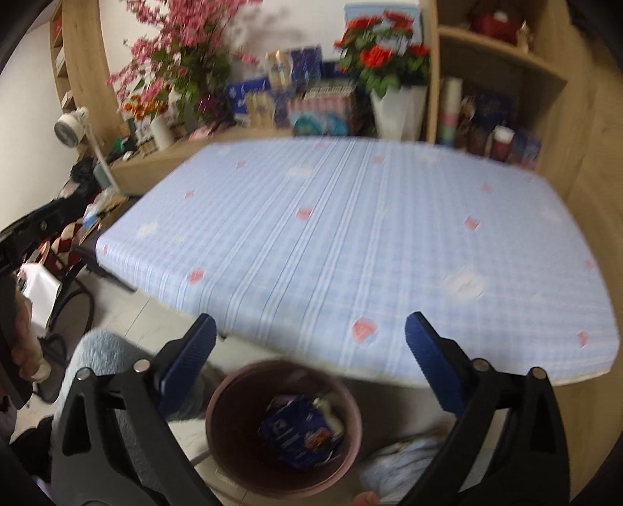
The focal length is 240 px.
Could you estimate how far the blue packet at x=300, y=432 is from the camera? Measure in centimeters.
approximately 41.5 cm

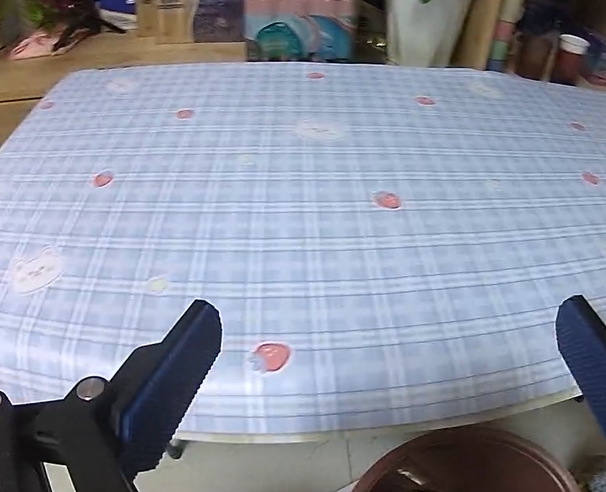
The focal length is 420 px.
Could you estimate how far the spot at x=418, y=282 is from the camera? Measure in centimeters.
approximately 35.1 cm

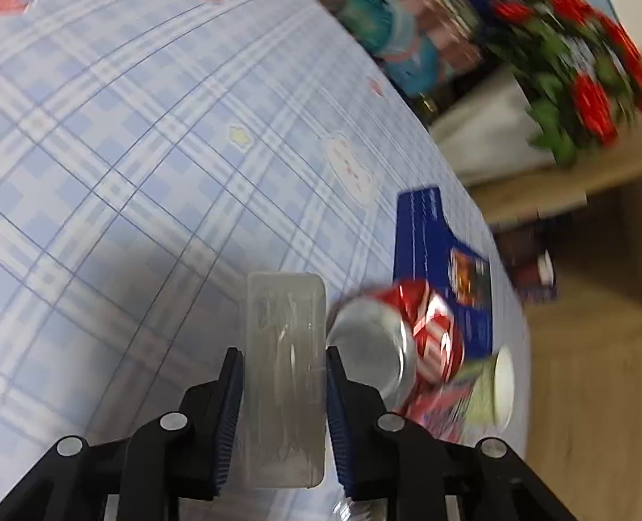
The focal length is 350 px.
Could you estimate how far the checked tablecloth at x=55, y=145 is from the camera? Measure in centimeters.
approximately 11.6 cm

